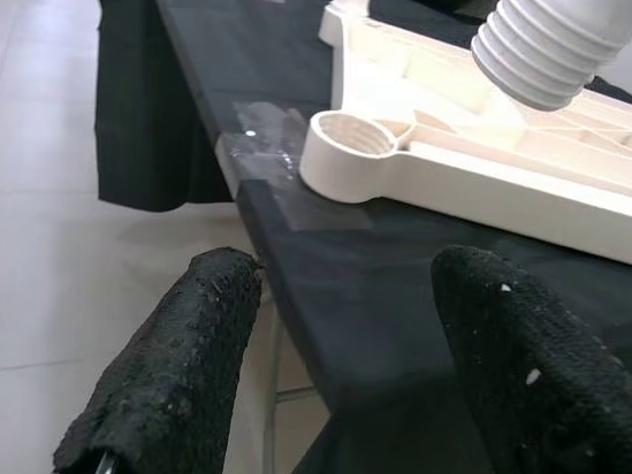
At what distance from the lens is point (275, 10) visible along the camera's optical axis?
50.7 cm

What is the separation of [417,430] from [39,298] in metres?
0.969

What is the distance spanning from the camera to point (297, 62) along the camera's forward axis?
1.336 ft

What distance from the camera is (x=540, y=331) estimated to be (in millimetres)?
66

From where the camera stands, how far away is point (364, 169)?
0.251 meters

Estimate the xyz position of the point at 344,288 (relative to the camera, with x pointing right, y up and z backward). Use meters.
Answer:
(0.013, -0.023, -0.212)

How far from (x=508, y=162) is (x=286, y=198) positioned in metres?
0.146

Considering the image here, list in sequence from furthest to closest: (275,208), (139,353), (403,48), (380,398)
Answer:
(403,48) > (275,208) > (380,398) > (139,353)

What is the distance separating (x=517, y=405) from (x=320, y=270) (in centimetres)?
15.1

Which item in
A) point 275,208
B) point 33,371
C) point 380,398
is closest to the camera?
point 380,398

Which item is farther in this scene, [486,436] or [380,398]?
[380,398]

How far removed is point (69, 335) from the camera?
2.972ft

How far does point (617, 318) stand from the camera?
255 millimetres

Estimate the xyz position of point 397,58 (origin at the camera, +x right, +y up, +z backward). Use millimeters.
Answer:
(77, 169, -437)

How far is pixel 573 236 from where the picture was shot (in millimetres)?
290

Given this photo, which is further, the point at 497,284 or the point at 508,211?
the point at 508,211

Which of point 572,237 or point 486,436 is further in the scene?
point 572,237

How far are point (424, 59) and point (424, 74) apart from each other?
0.013 m

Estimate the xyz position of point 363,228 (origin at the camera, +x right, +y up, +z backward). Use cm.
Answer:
(2.5, 0.5, -25.1)

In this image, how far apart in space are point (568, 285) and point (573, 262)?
0.090 feet

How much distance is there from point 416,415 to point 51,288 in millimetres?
985

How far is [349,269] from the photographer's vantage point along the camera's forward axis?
22.2 centimetres

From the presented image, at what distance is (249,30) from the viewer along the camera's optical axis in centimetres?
43.6
